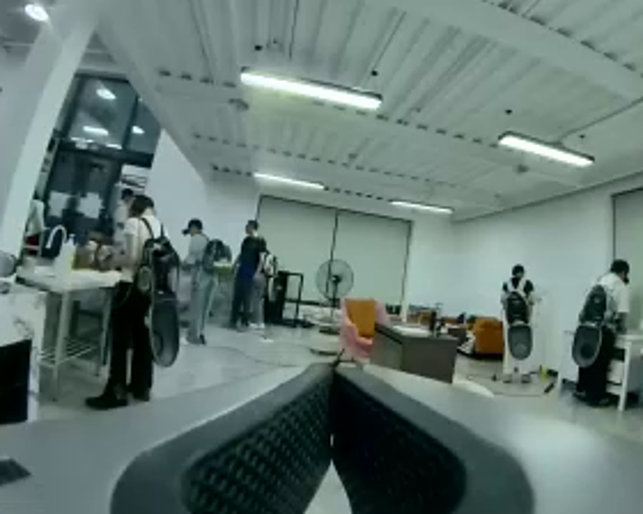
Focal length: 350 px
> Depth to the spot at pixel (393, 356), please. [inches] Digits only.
110.8
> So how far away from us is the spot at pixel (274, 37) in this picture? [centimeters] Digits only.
241.9
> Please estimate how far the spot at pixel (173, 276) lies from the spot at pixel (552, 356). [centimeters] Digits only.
518.7
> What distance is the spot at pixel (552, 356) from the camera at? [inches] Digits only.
181.7
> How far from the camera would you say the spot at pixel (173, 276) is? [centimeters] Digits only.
234.0
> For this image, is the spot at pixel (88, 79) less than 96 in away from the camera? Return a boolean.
False
